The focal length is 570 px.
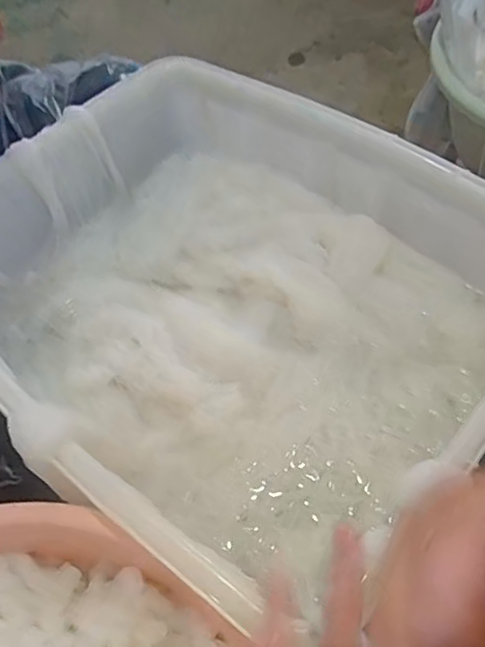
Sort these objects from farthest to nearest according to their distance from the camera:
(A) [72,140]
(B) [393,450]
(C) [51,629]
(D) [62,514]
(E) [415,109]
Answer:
(E) [415,109]
(A) [72,140]
(B) [393,450]
(D) [62,514]
(C) [51,629]

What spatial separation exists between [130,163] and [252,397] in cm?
42.9

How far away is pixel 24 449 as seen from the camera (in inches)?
20.90

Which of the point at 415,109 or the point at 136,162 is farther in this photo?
the point at 415,109

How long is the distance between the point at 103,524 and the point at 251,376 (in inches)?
9.01

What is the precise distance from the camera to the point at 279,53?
5.801 feet

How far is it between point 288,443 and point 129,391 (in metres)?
0.193

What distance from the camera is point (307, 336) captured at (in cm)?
66.3

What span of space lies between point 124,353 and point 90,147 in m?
0.323

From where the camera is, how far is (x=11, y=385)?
1.839 feet

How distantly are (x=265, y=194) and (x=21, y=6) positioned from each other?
1.606m

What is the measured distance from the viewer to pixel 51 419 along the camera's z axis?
55.0 centimetres

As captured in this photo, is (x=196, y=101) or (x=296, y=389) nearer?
(x=296, y=389)

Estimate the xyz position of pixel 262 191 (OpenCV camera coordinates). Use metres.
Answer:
(0.033, -0.177, 0.837)

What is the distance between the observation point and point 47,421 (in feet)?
1.801

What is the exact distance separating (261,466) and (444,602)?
1.406 ft

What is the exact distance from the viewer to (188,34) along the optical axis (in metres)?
1.703

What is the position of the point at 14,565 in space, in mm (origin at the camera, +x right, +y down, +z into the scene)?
(-197, 215, 503)

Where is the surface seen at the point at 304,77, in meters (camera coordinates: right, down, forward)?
(0.172, -0.624, 1.579)

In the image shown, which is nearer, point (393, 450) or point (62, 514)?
point (62, 514)

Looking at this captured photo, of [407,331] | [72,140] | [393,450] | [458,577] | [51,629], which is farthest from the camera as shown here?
[72,140]

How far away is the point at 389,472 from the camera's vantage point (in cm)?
54.9

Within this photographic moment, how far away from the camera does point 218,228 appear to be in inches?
31.76
